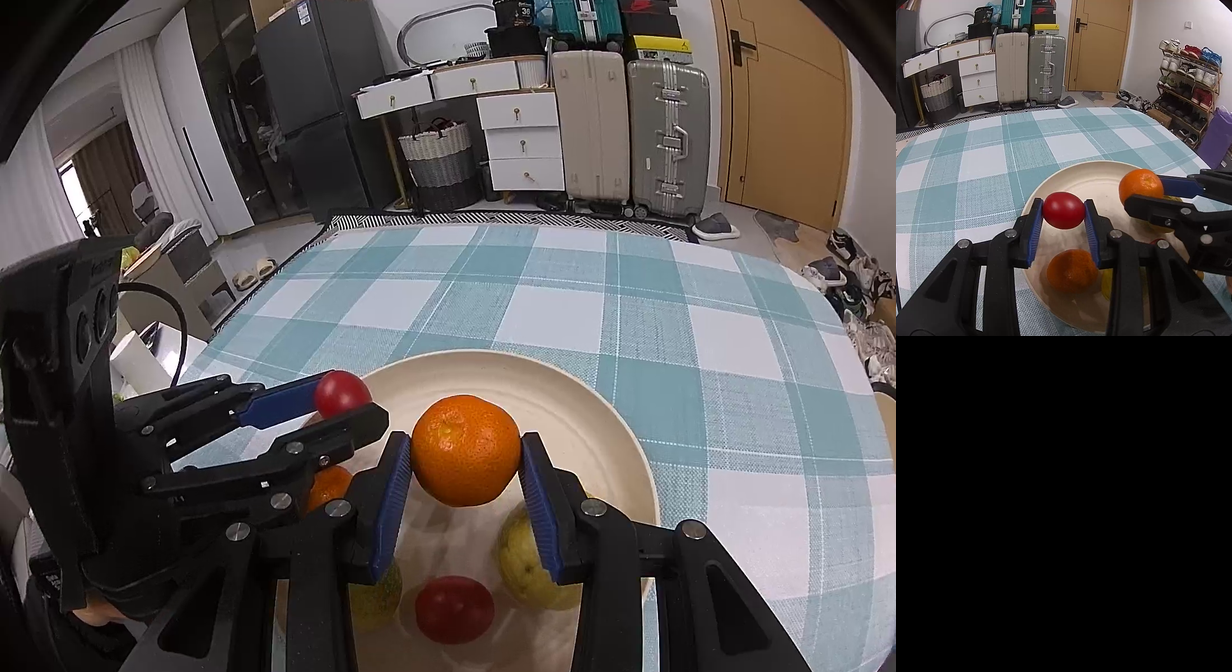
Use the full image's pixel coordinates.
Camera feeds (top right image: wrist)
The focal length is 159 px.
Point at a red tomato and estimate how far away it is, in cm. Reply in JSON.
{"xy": [1063, 210], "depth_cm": 11.1}
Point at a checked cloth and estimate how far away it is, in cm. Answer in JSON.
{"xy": [985, 165], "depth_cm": 24.3}
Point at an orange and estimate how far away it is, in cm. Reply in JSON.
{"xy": [1072, 271], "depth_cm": 10.6}
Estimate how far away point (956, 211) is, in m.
0.172
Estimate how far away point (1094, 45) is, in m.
1.844
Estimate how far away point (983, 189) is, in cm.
20.7
